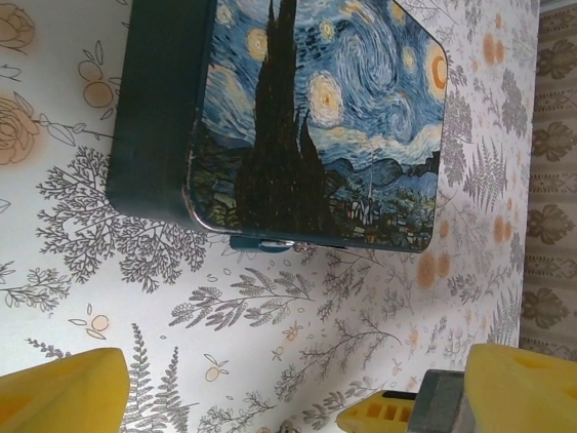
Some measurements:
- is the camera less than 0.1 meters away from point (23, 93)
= Nope
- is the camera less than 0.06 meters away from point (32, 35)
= Nope
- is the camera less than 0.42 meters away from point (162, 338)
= Yep
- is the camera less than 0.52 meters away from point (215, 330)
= Yep
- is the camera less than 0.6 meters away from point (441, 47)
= Yep
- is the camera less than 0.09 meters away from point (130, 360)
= Nope
